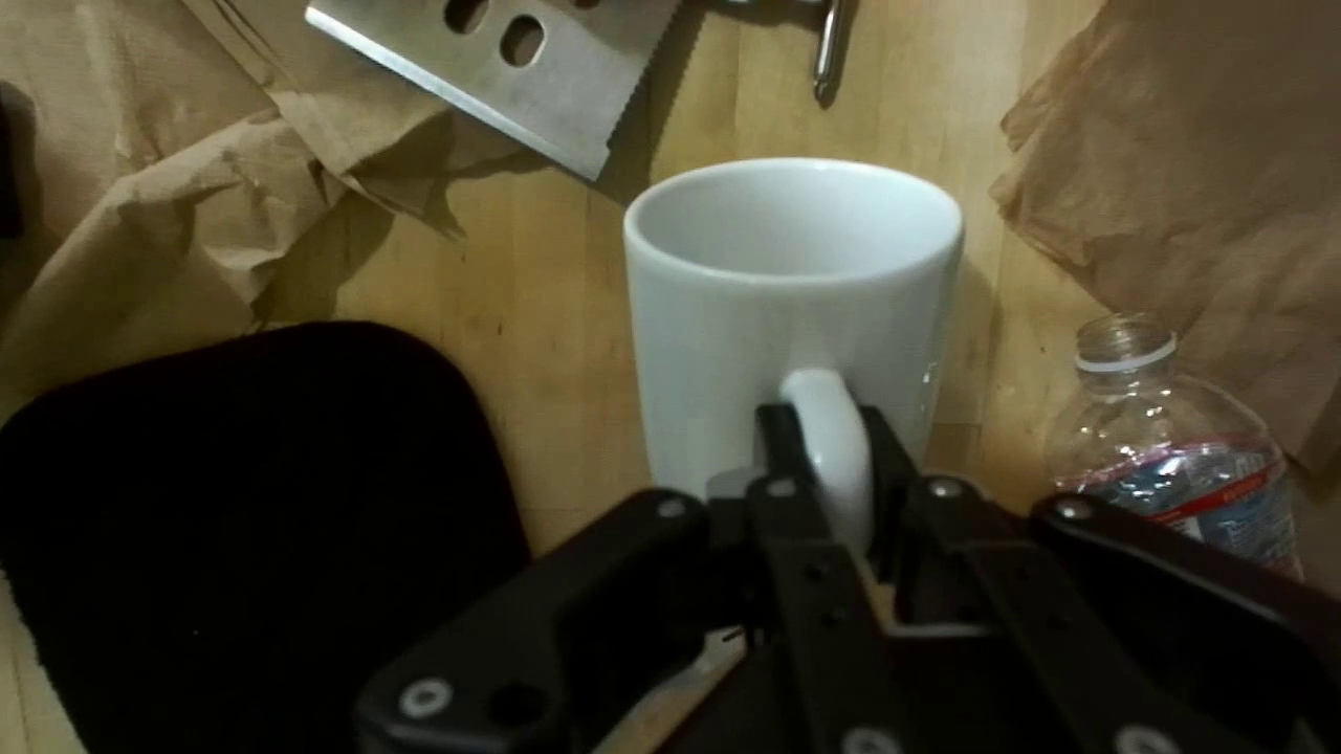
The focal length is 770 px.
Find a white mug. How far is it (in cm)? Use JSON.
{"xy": [793, 249], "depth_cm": 20.6}
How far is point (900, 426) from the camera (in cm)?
18.3
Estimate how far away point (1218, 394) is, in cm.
24.6
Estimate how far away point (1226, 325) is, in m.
0.271
